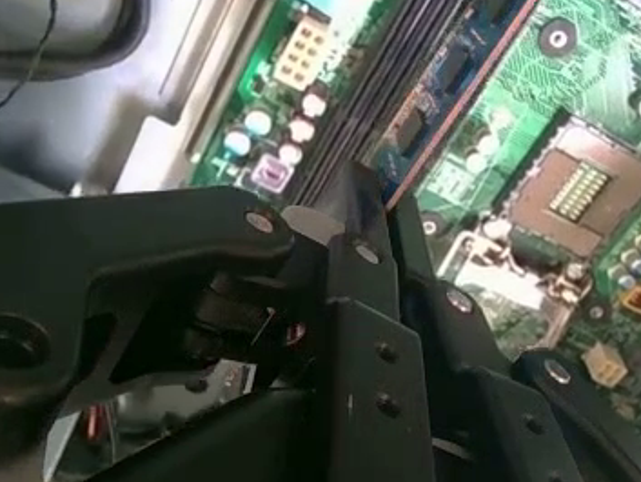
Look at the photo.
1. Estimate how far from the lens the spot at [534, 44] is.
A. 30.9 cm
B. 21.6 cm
B. 21.6 cm
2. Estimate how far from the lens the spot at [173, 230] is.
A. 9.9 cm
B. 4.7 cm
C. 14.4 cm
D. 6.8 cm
A. 9.9 cm
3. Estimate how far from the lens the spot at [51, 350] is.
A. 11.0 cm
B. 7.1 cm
B. 7.1 cm
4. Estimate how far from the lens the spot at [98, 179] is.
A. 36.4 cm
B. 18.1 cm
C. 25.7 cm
C. 25.7 cm
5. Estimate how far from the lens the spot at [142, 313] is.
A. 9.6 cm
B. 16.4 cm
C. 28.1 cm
A. 9.6 cm
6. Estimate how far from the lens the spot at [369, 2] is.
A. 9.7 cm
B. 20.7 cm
B. 20.7 cm
